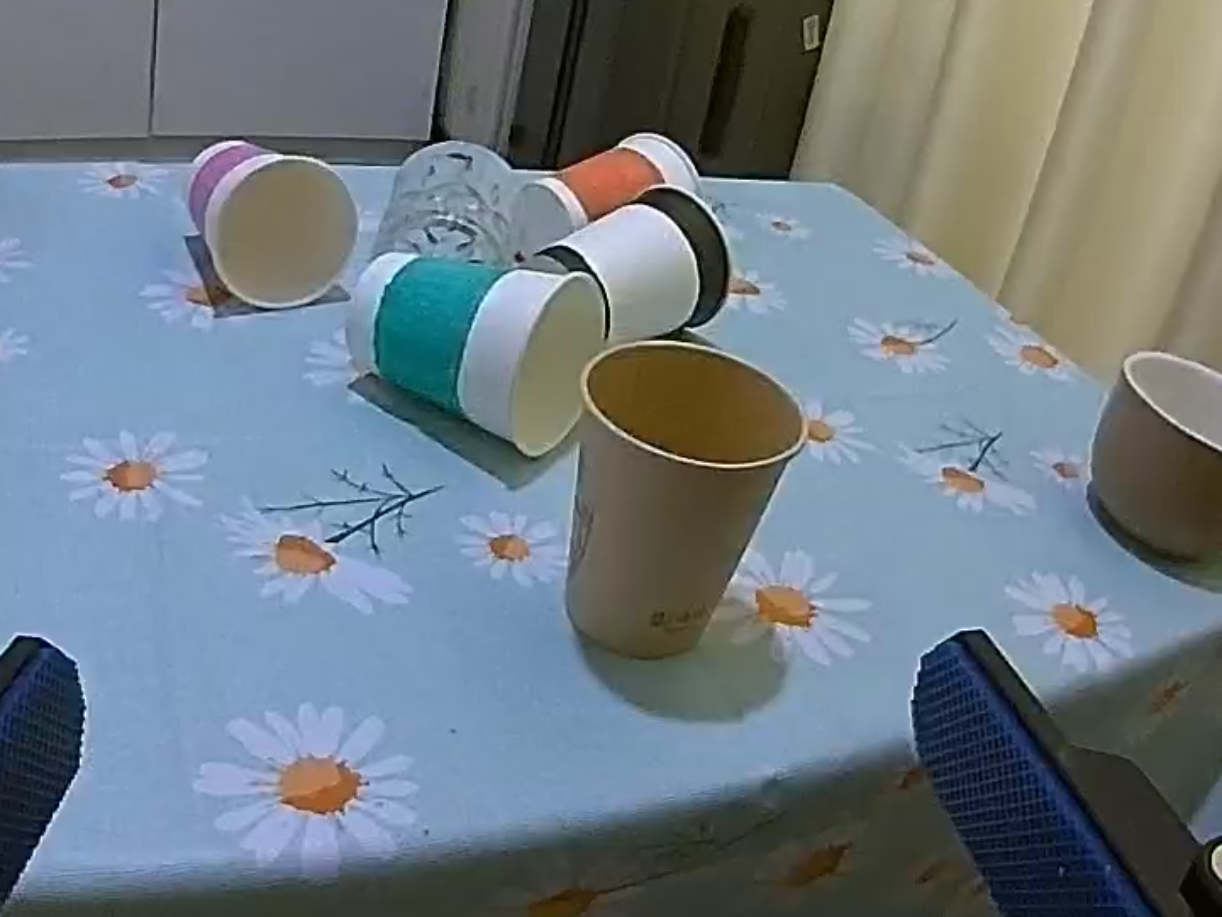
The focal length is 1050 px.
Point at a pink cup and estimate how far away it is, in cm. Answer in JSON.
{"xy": [272, 219], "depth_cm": 48.3}
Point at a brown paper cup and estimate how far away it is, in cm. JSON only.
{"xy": [677, 499], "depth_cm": 29.4}
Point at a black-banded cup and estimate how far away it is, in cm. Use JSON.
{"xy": [643, 261], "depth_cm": 48.9}
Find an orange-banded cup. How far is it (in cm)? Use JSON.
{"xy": [609, 177], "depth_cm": 57.0}
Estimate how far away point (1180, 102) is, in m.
0.938
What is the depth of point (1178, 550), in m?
0.413
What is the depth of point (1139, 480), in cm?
41.7
